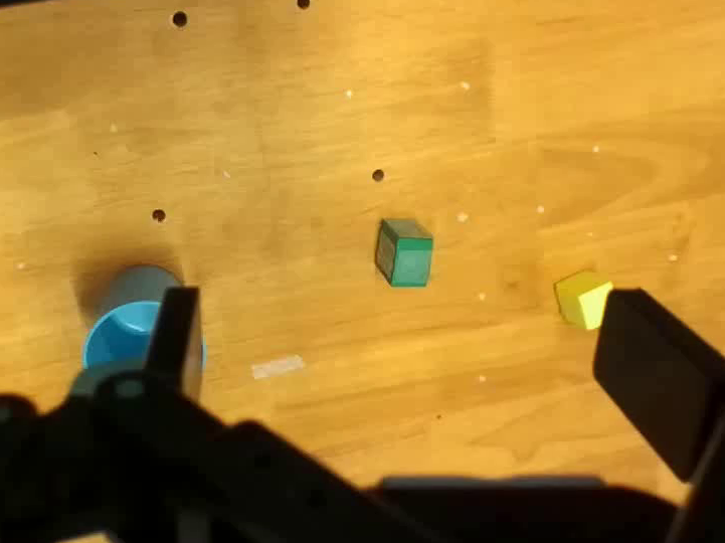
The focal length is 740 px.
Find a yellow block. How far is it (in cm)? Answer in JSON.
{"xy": [585, 288], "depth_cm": 60.4}
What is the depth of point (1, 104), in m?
0.494
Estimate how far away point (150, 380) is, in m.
0.116
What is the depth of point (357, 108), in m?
0.536
